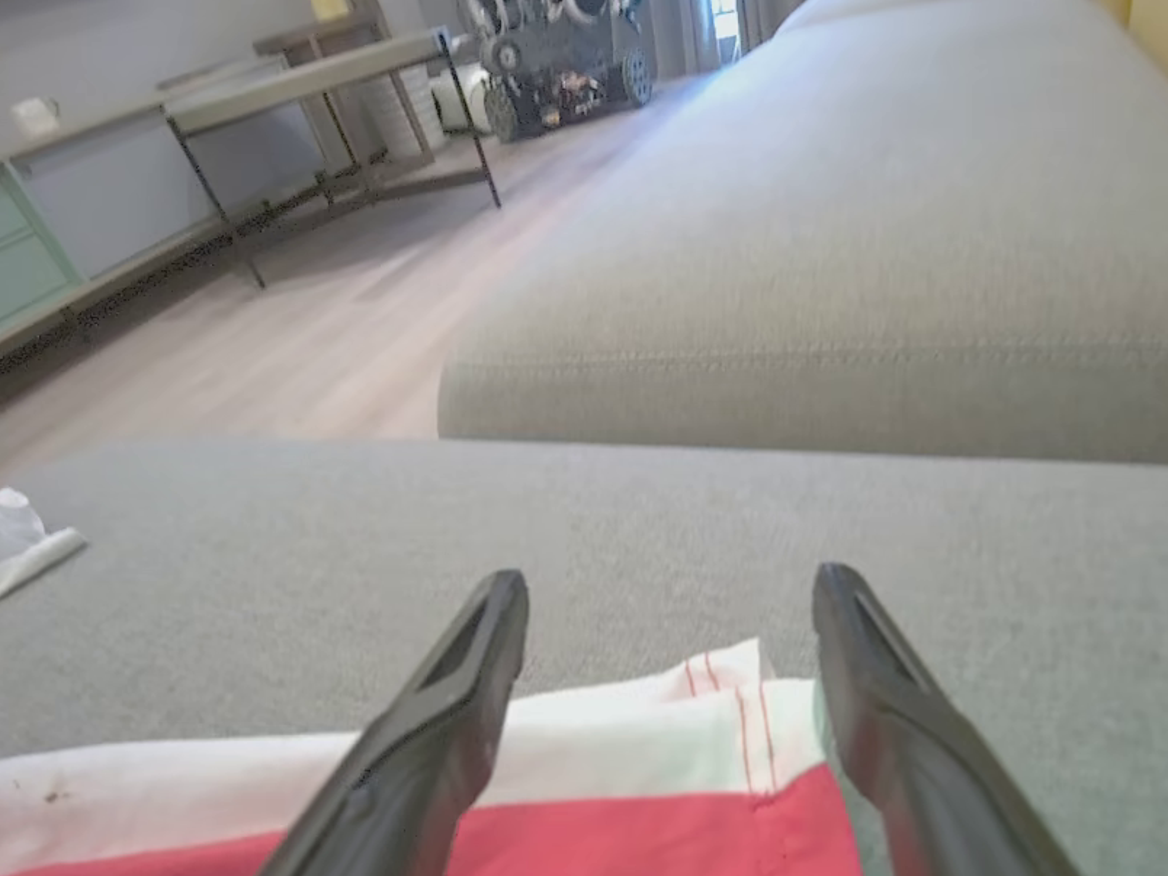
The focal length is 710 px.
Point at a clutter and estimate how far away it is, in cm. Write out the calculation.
Pixel: (557, 28)
Endpoints: (478, 49), (639, 14)
Apparent size = √((639 − 478)² + (49 − 14)²) = 165 px
True size ≈ 67.0 cm
Depth = focal length × true size / apparent size = 710 × 67.0 / 165 = 288.3 cm
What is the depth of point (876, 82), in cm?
72.1
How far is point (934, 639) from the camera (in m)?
0.177
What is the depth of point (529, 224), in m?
1.950
